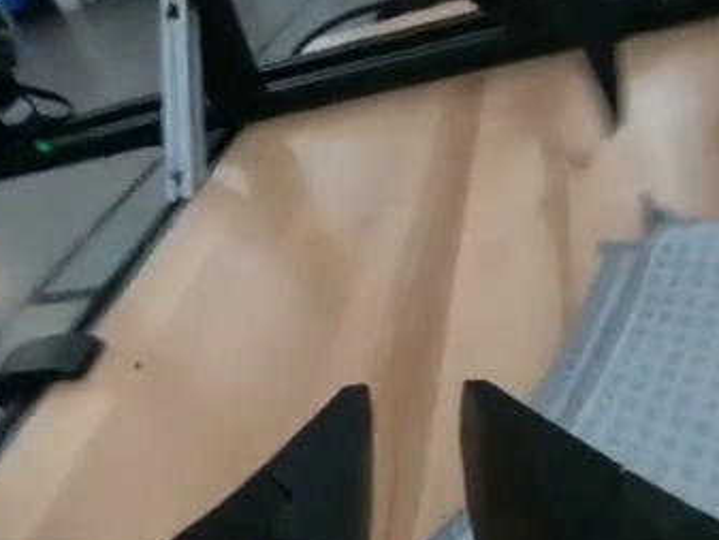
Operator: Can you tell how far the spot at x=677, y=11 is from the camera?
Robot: The depth is 0.421m.
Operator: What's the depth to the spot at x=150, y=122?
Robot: Roughly 0.544m.
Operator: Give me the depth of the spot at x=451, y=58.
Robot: Somewhere near 0.466m.
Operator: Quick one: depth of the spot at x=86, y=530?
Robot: Looks like 0.230m.
